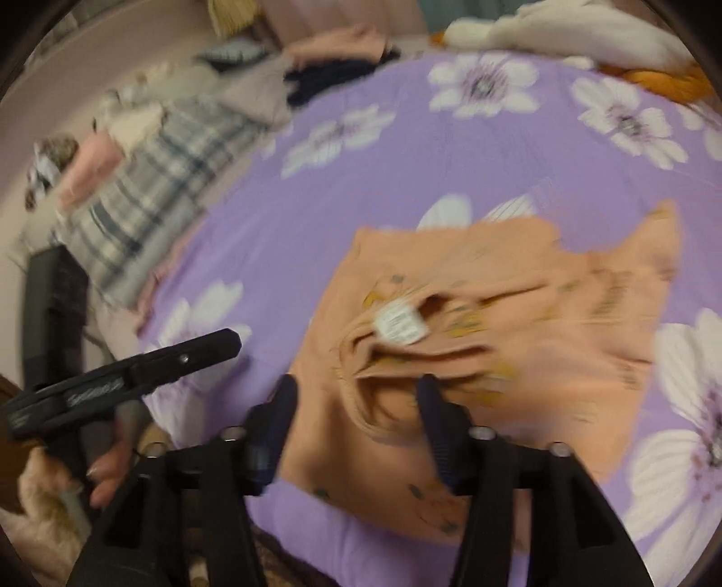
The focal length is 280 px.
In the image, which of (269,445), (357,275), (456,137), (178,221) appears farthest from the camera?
(178,221)

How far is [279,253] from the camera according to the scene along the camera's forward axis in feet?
1.07

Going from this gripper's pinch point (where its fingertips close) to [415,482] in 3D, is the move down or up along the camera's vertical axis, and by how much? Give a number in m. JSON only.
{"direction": "down", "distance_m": 0.057}

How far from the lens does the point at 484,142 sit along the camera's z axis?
309 mm

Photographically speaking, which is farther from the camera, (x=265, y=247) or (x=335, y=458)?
(x=265, y=247)

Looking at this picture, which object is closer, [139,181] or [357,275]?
[357,275]

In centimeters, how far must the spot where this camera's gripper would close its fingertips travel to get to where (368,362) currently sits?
1.4

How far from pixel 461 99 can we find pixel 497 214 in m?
0.38

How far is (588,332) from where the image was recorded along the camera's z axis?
0.11 metres

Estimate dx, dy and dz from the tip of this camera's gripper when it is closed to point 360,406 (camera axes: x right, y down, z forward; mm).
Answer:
(-1, 11, 3)

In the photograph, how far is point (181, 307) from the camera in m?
0.35

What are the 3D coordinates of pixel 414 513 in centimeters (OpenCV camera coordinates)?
(2.9, 11.0, 12.1)

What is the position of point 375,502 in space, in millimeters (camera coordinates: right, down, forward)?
(8, 107, 130)

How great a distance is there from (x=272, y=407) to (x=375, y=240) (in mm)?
206

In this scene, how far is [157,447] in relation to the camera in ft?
0.21

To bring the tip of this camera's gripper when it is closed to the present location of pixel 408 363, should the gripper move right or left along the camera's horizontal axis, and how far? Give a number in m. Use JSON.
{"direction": "right", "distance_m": 0.022}

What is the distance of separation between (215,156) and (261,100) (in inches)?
9.53

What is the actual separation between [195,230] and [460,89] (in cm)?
59.0

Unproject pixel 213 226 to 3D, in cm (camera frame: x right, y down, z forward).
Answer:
(-26.7, -15.2, 44.0)

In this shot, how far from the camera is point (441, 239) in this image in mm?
233

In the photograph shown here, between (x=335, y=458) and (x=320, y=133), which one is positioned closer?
(x=335, y=458)

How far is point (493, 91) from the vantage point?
1.218 feet

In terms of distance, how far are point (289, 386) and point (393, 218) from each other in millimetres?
225

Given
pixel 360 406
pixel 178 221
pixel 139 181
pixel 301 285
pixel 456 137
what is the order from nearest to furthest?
pixel 360 406, pixel 301 285, pixel 456 137, pixel 178 221, pixel 139 181

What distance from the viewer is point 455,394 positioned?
0.13m

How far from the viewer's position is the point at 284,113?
26.21 inches

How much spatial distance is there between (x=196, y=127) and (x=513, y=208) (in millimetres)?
877
